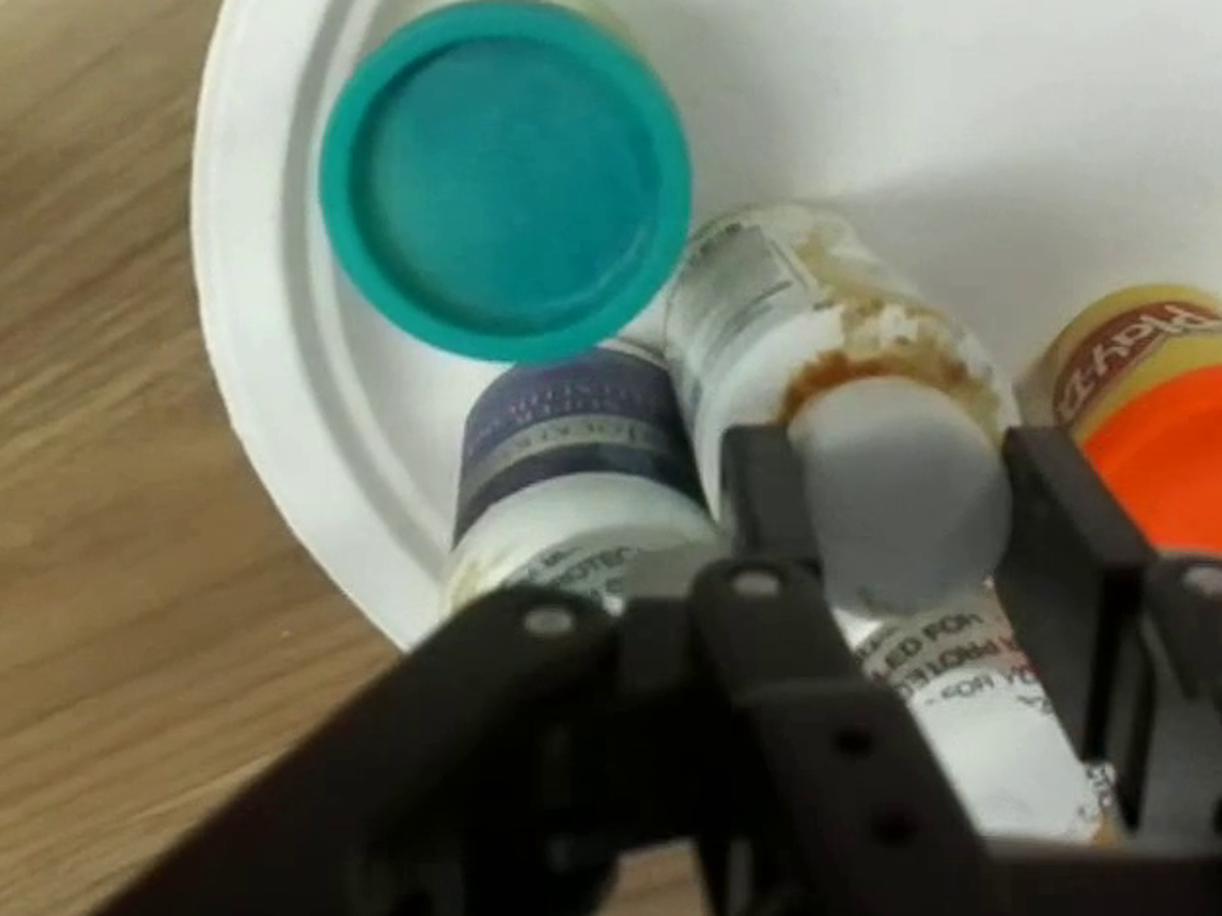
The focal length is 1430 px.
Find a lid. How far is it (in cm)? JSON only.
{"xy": [503, 168], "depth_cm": 19.8}
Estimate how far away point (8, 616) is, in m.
0.295
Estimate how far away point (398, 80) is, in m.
0.193
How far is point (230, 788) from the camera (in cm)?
31.2
